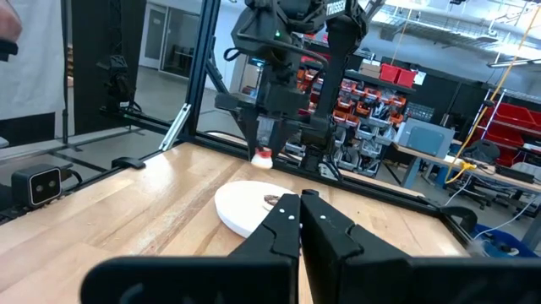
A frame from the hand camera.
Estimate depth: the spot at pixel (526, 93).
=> 3849 millimetres, roughly.
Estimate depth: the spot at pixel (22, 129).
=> 1890 millimetres, roughly.
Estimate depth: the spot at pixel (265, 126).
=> 440 millimetres, roughly.
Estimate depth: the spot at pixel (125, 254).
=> 333 millimetres, roughly.
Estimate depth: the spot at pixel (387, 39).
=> 4076 millimetres, roughly.
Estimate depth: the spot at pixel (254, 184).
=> 591 millimetres, roughly.
